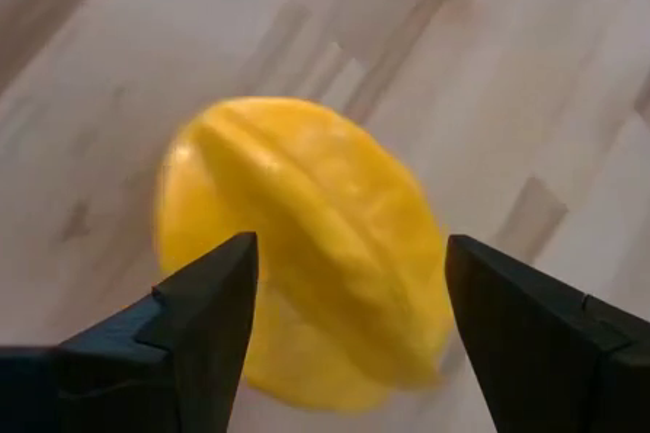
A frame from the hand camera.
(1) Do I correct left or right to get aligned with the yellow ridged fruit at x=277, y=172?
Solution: left
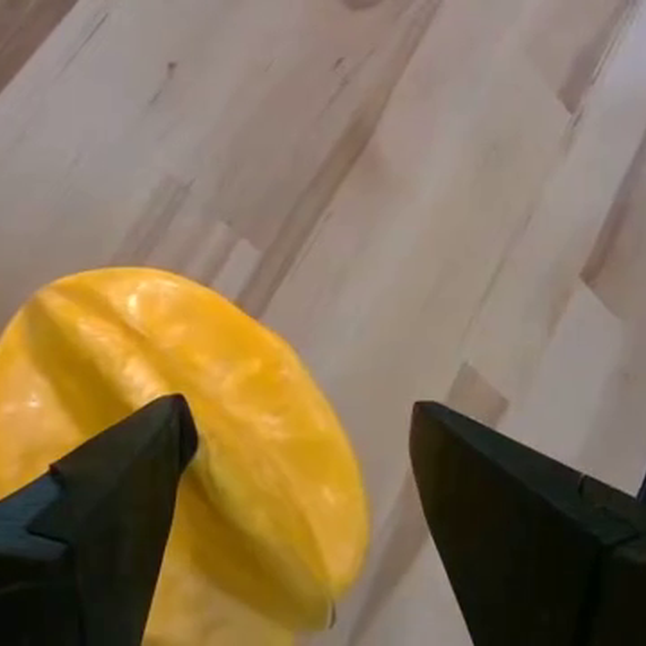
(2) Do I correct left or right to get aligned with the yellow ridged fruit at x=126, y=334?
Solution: left
